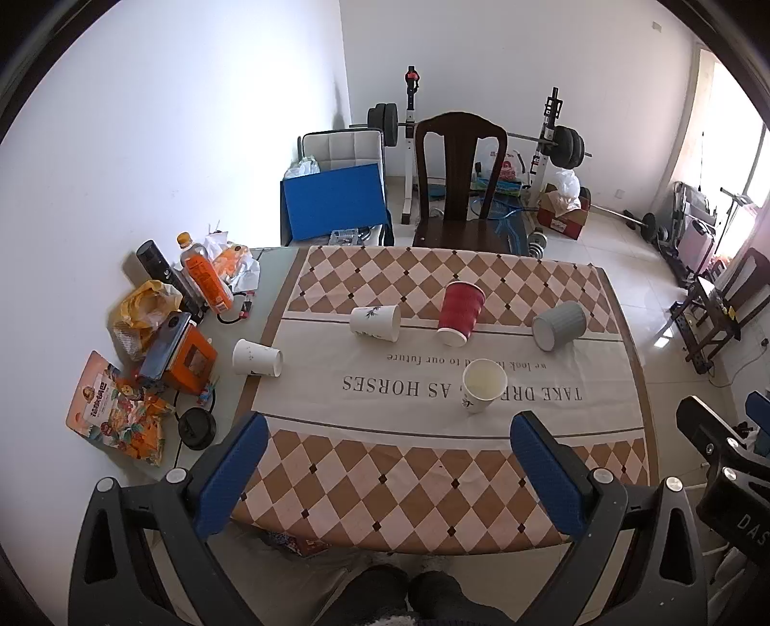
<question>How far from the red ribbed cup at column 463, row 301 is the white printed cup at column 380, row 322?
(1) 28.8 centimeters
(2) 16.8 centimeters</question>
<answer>(2) 16.8 centimeters</answer>
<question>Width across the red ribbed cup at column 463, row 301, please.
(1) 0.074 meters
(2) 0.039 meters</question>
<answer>(1) 0.074 meters</answer>
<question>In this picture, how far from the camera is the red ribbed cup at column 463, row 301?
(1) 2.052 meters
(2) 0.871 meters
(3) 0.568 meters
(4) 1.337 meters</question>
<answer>(3) 0.568 meters</answer>
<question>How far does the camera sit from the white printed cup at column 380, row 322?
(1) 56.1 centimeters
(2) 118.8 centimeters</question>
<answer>(1) 56.1 centimeters</answer>
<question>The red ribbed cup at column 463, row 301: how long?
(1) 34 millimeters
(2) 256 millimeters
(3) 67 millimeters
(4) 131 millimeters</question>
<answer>(4) 131 millimeters</answer>
